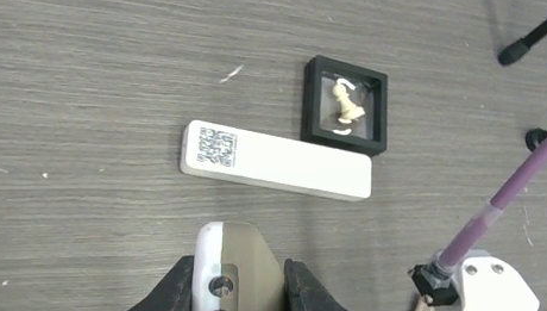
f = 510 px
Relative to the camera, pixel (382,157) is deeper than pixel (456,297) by eighteen centimetres.
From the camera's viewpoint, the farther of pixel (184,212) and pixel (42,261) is pixel (184,212).
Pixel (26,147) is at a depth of thirty-three centimetres.
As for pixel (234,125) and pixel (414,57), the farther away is pixel (414,57).
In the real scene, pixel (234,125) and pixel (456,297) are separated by twenty-one centimetres, point to point.
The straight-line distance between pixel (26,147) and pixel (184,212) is eleven centimetres.
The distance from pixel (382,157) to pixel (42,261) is twenty-eight centimetres.
